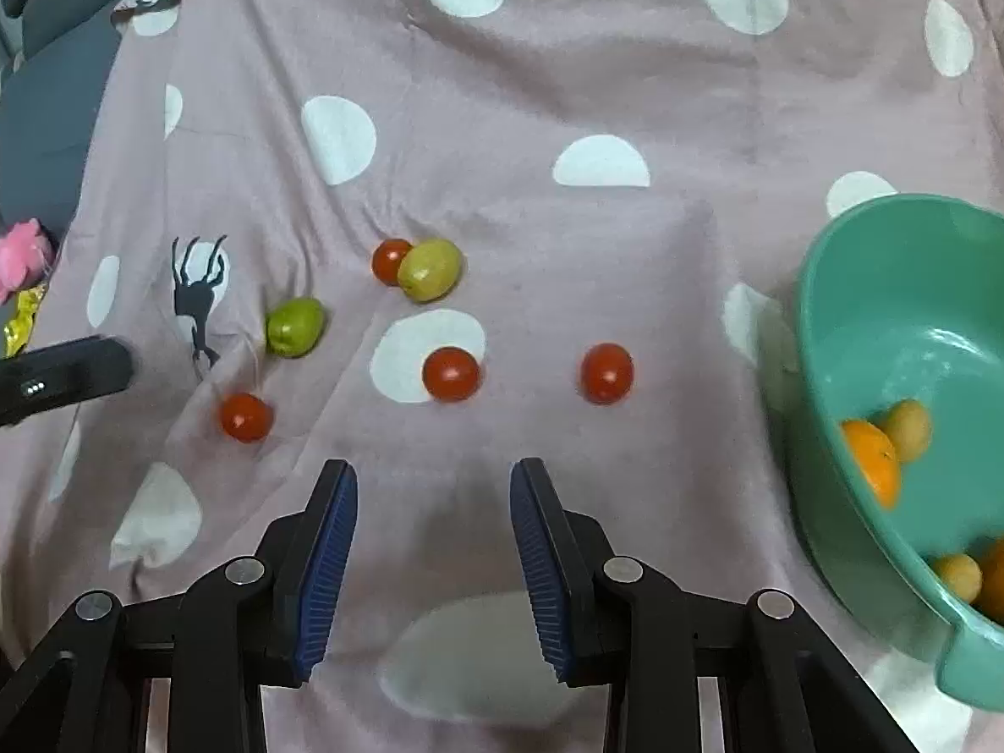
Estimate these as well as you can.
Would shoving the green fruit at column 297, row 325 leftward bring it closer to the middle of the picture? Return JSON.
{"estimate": "no"}
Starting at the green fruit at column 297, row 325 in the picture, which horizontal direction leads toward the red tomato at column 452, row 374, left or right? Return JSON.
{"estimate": "right"}
